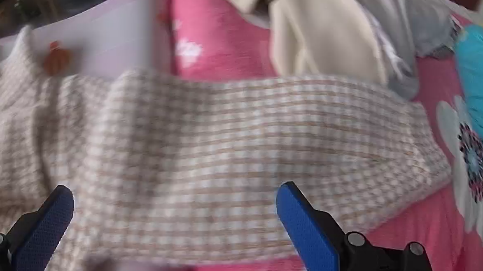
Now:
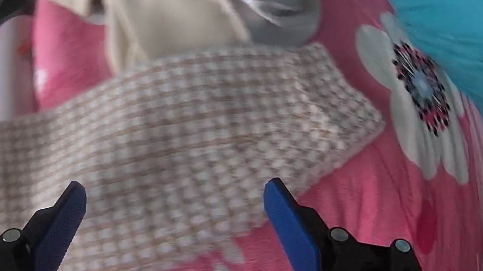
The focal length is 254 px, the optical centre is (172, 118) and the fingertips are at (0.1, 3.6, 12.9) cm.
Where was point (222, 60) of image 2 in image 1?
[372, 94]
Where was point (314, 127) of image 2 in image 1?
[414, 164]
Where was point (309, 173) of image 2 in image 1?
[410, 195]
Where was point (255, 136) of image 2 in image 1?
[381, 159]
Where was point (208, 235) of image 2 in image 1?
[349, 226]
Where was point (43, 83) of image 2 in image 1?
[195, 57]
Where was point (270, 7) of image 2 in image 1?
[401, 65]
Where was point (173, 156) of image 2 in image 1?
[331, 156]
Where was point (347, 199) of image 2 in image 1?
[421, 226]
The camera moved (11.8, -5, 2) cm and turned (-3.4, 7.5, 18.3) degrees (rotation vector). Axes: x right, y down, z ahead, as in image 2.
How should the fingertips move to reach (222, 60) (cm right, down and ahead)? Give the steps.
Match in image 1: (372, 94)
Lens distortion: too large to triangulate
Depth ≈ 20.4 cm
Right of the camera ≈ 4.2 cm
Down from the camera ≈ -4.8 cm
From the fingertips = (right, down, depth) - fingertips = (4.2, -4.8, 20.4) - (0.1, 3.6, 12.9) = (4.1, -8.4, 7.5) cm
Is that point where the fingertips would close? no
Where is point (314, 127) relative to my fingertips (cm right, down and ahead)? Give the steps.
Match in image 1: (414, 164)
Lens distortion: too large to triangulate
Depth ≈ 17.5 cm
Right of the camera ≈ 11.0 cm
Down from the camera ≈ 0.7 cm
From the fingertips = (right, down, depth) - fingertips = (11.0, 0.7, 17.5) - (0.1, 3.6, 12.9) = (10.9, -2.9, 4.6) cm
Is that point where the fingertips would close? no
